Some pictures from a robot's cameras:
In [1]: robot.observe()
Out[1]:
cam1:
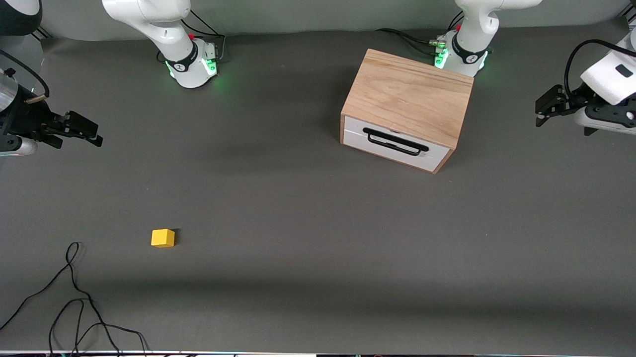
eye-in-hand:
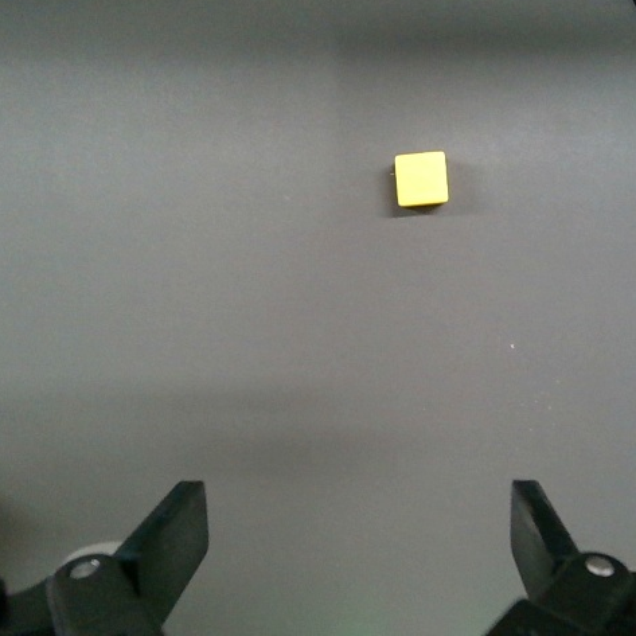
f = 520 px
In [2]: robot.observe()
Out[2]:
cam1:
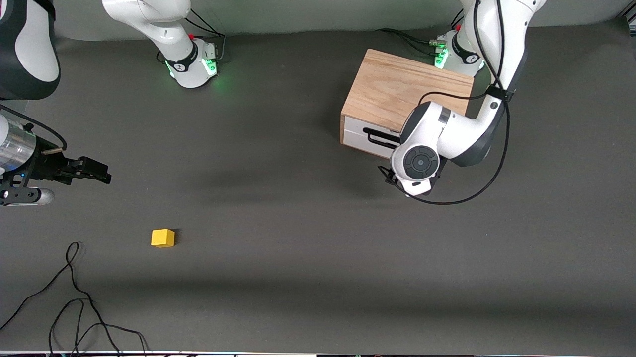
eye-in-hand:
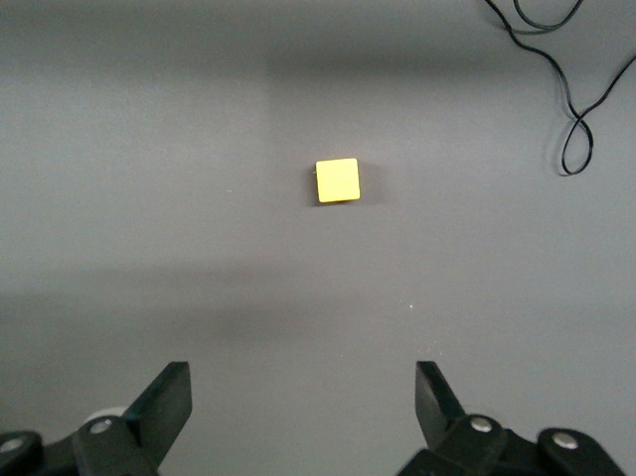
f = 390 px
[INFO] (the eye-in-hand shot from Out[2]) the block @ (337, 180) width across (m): 0.05
